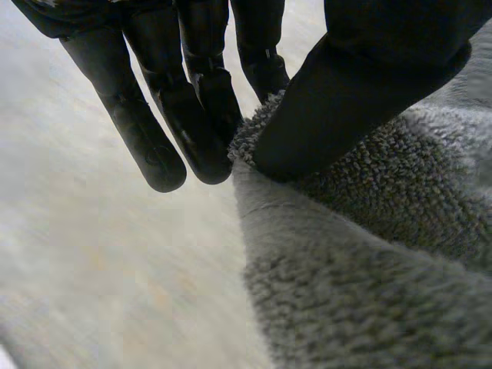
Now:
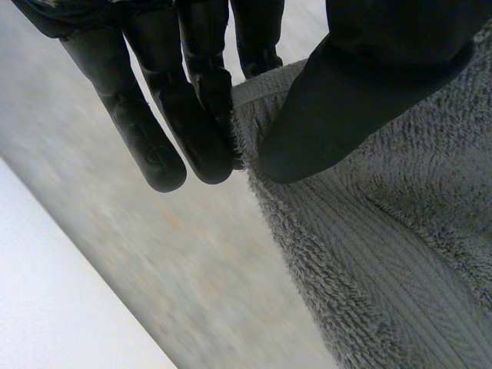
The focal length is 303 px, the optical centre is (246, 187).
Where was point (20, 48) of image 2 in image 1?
out of view
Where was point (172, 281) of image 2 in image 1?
[65, 317]
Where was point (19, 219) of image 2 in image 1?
out of view
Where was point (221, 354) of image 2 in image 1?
out of view
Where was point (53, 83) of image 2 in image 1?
out of view
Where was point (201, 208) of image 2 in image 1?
[107, 227]
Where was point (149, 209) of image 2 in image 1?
[43, 228]
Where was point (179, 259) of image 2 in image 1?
[76, 289]
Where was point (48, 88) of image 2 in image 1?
out of view
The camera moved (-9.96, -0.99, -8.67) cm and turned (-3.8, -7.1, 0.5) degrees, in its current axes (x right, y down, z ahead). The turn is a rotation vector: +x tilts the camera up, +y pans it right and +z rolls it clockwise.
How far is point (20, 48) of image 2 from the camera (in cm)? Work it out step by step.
Same point in image 1: out of view, so can't triangulate
Depth by eye ≈ 86.1 cm
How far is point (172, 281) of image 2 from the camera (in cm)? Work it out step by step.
Same point in image 1: (65, 317)
Lens distortion: small
Without the rotation = (65, 317) rotated by (3.8, 7.1, -0.5) degrees = (117, 288)
Shift in x = 117 - 172 = -55 px
Pixels from centre = 117 - 246 = -129 px
Depth = (focal length * move right - pixels from centre * move ahead) / shift = (303 * (-9.96) - (-129) * (-8.67)) / (-55) = (-3017.88 - 1118.43) / (-55) = -4136.31 / (-55) = 75.2 cm
